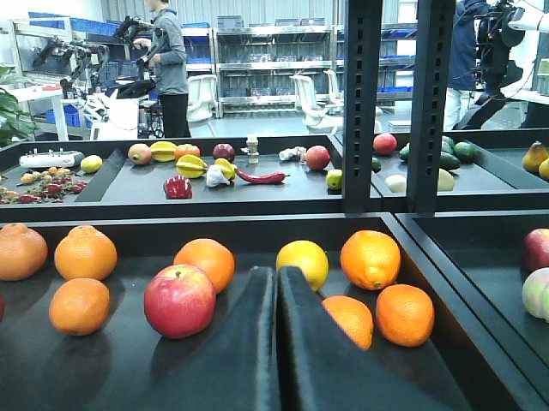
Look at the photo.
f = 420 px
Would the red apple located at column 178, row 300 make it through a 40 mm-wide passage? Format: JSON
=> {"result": false}
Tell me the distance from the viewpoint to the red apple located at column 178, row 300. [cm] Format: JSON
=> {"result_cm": 54.7}
